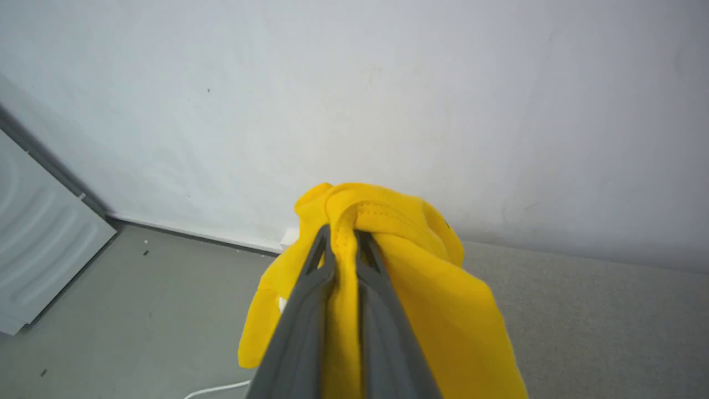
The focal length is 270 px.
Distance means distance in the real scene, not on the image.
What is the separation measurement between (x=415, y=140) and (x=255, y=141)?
310 millimetres

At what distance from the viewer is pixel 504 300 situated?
0.342 metres

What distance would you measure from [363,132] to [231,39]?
236mm

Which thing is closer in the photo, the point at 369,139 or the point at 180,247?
the point at 369,139

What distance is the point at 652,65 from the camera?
26.0 cm

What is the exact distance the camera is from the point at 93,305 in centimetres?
89.8

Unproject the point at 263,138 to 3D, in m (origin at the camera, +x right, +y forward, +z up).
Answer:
(-0.172, 0.524, 0.104)

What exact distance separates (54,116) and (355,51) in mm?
909

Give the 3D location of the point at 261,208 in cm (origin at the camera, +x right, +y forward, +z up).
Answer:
(-24.0, 71.4, -4.2)

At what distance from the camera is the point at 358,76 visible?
376 millimetres

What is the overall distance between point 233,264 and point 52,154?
75.8 cm

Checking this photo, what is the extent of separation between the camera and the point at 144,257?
3.340 ft

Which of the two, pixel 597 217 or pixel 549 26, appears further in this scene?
pixel 597 217

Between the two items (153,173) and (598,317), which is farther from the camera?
(153,173)

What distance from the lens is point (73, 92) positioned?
0.610 m

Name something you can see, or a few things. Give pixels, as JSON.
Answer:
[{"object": "yellow T-shirt", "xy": [443, 316]}]

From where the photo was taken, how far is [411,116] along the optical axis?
0.394 meters

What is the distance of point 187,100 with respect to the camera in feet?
1.689
